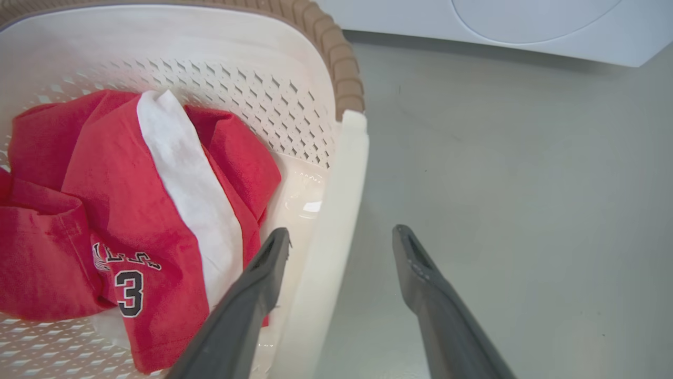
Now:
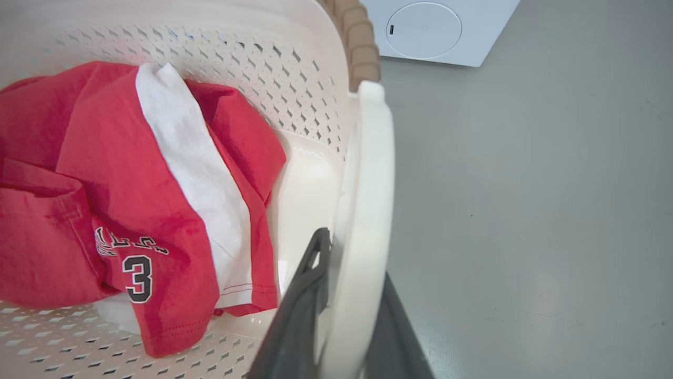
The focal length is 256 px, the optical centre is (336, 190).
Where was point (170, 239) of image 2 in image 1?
moved
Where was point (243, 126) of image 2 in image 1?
moved
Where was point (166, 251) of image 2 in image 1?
moved
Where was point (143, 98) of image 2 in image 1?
moved
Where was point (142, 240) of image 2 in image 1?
moved
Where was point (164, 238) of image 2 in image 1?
moved
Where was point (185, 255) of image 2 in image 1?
moved
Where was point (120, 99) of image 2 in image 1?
moved
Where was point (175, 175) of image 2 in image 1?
moved
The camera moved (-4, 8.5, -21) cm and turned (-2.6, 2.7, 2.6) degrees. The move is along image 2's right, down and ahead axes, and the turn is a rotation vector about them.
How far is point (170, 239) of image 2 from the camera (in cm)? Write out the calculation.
In image 1: it moved, so can't triangulate
Depth ~ 15.3 cm
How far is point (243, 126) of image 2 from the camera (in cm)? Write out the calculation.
In image 1: it moved, so can't triangulate
Depth ~ 17.3 cm
